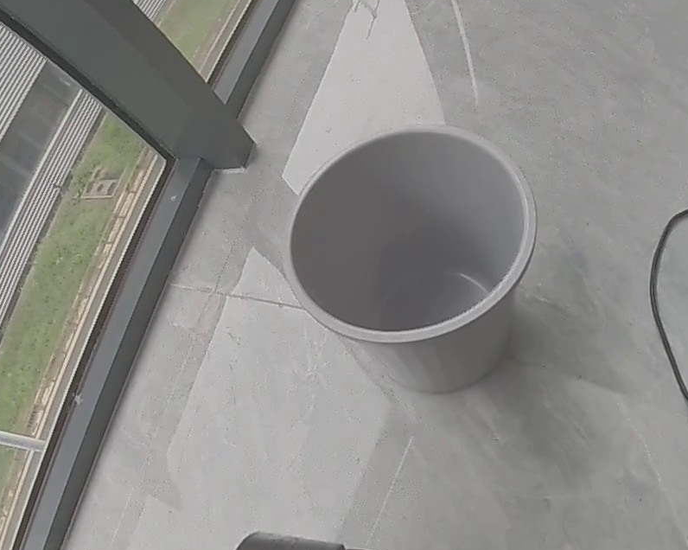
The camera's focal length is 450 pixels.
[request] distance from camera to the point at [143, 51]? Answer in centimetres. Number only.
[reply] 66.5
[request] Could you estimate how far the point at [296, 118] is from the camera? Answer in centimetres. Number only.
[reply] 91.8
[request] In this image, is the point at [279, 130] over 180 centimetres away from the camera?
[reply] no
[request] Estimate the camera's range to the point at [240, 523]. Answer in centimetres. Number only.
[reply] 55.0
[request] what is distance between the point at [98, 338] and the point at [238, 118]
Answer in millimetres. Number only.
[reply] 562
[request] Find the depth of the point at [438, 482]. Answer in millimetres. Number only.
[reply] 521
